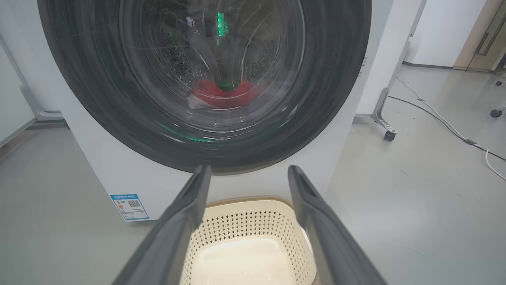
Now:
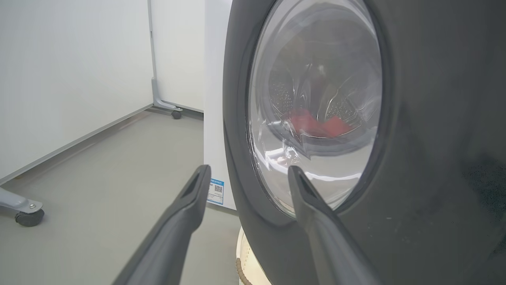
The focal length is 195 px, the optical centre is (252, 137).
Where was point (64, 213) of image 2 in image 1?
out of view
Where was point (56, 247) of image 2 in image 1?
out of view
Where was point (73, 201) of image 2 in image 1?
out of view
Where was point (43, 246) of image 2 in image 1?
out of view
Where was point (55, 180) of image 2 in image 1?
out of view
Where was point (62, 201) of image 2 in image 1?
out of view
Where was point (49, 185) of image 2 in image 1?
out of view
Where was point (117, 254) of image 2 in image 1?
out of view
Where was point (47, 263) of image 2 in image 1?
out of view
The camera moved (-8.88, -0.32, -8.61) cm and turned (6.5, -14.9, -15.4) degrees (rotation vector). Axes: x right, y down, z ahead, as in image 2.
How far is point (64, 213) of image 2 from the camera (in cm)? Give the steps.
In image 1: out of view, so can't triangulate
Depth ≈ 51.8 cm
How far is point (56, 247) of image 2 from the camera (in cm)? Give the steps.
In image 1: out of view, so can't triangulate
Depth ≈ 44.1 cm
